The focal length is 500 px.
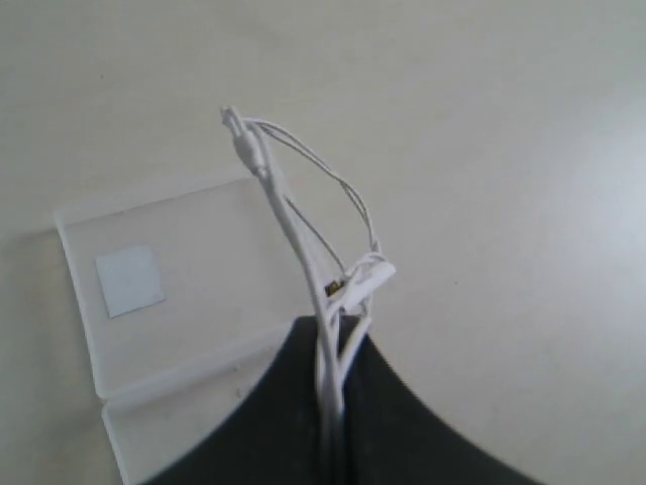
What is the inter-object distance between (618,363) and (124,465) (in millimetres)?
238

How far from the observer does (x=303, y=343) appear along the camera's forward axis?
100mm

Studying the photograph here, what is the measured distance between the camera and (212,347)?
223 mm

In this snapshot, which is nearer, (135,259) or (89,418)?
(89,418)

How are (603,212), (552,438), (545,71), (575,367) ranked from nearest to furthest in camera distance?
(552,438)
(575,367)
(603,212)
(545,71)

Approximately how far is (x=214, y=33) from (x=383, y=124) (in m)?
0.125

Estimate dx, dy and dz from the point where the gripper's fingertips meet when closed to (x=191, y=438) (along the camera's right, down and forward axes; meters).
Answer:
(-0.055, 0.057, 0.084)

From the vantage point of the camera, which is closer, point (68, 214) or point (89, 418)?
point (89, 418)

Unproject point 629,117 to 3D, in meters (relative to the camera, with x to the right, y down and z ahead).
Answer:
(0.220, -0.073, 0.359)

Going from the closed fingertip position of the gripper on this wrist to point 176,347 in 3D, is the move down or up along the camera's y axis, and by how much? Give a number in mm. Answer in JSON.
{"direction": "down", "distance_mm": 24}

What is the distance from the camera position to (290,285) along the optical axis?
0.804ft

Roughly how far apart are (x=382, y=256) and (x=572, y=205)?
13.6 cm

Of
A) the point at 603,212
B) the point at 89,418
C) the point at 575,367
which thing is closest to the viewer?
the point at 89,418

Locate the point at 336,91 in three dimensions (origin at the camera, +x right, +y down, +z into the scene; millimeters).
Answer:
(10, -82, 319)

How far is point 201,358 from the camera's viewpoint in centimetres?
22.0

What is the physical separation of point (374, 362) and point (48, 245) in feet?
0.650

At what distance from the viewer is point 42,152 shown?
0.258 m

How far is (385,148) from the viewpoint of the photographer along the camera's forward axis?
302mm

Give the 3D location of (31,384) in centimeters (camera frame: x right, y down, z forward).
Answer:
(-11.7, 6.7, 20.3)

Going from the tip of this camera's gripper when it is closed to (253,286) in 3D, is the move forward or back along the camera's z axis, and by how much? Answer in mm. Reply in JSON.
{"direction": "forward", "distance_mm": 121}

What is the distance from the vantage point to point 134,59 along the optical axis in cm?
30.1

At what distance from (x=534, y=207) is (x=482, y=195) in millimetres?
32

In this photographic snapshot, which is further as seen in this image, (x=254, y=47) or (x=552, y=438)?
(x=254, y=47)

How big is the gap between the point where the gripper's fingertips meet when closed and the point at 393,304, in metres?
0.136

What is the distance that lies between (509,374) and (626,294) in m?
0.093

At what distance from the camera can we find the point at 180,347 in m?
0.220

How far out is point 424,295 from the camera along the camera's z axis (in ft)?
0.841
